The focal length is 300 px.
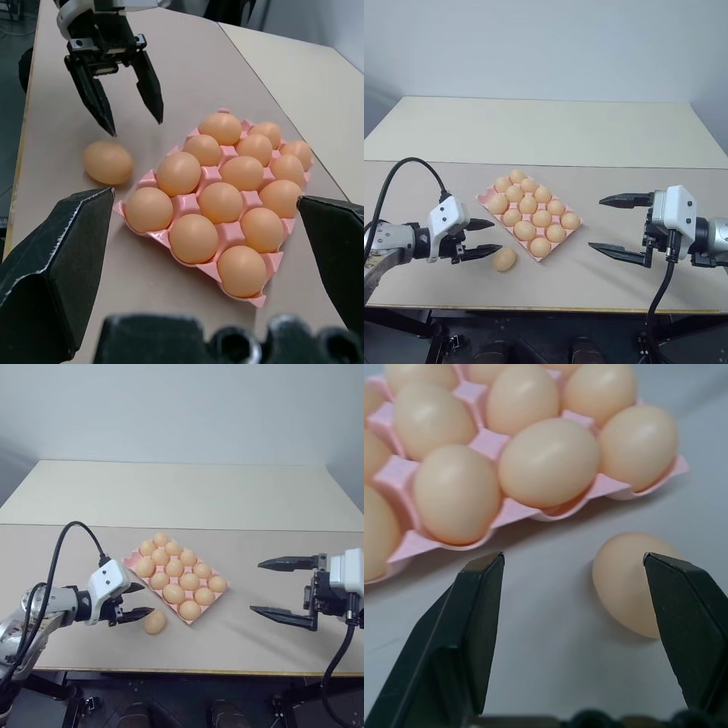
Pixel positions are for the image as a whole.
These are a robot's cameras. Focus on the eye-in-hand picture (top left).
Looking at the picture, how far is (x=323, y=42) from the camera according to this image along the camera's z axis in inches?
35.67

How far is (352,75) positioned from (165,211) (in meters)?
0.750

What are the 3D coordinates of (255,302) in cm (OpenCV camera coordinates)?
(5.4, 9.0, 22.3)

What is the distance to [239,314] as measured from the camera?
0.238 metres

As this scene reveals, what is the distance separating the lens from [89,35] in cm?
27.5

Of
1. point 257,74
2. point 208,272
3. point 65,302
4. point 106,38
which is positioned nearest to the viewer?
point 65,302

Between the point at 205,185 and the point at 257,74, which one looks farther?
the point at 257,74

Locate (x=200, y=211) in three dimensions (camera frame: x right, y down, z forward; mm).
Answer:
(16, 26, 261)

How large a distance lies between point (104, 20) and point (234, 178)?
0.618 feet

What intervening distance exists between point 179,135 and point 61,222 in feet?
1.030

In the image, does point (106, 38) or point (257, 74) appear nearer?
point (106, 38)

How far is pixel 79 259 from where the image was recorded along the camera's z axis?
71 mm

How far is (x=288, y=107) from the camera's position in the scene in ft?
1.708

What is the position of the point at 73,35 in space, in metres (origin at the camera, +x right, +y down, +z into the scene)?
(-0.101, -0.137, 0.280)

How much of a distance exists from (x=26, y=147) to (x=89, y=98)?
8.1cm

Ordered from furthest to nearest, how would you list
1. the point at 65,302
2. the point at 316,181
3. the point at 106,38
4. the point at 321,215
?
the point at 316,181 → the point at 106,38 → the point at 321,215 → the point at 65,302

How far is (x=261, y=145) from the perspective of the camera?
327 mm

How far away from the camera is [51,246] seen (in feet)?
0.205

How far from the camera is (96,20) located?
0.270 meters

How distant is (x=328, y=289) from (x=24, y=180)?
0.851ft

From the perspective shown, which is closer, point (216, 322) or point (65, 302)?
point (65, 302)

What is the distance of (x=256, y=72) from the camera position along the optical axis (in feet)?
1.936

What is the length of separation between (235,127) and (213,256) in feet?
0.530
